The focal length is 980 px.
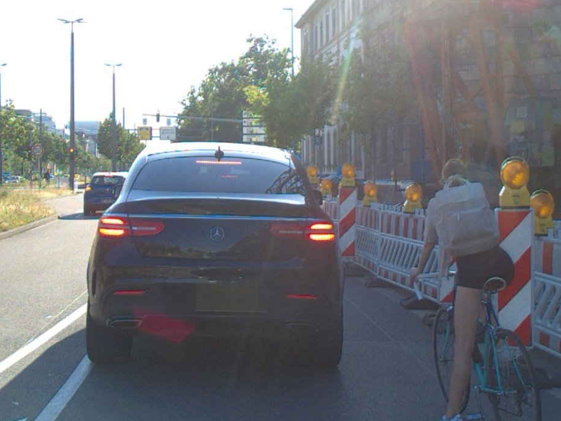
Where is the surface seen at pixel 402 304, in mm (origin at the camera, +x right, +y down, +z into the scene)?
(1449, 1065, 11865)

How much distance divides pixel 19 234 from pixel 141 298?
16.5 metres

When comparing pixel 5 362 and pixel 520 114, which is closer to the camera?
pixel 5 362

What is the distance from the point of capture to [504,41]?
15407 millimetres

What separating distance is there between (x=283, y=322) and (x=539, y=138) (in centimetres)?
936

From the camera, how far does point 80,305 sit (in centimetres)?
1096

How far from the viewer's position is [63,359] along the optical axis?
7.97 meters

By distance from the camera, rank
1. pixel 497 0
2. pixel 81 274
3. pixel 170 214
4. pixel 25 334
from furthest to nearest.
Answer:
pixel 497 0 → pixel 81 274 → pixel 25 334 → pixel 170 214

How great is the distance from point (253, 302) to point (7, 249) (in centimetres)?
1279

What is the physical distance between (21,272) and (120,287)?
7939mm

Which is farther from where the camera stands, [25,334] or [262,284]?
[25,334]

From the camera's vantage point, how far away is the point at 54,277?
1389 cm

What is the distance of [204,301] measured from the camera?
22.9ft

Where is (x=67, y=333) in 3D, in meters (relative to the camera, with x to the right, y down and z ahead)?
(-1.98, 1.09, 9.13)

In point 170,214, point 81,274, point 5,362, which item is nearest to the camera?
point 170,214

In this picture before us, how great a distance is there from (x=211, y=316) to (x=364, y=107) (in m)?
24.1

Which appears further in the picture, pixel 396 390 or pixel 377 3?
pixel 377 3

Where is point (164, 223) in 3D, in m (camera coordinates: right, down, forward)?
(-0.81, 0.09, 6.86)

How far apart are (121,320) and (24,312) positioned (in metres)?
3.76

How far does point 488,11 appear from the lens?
49.4 ft

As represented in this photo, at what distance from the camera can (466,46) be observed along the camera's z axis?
1779 cm

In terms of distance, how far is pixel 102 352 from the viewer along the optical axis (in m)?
7.34

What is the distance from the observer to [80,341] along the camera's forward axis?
28.7 feet
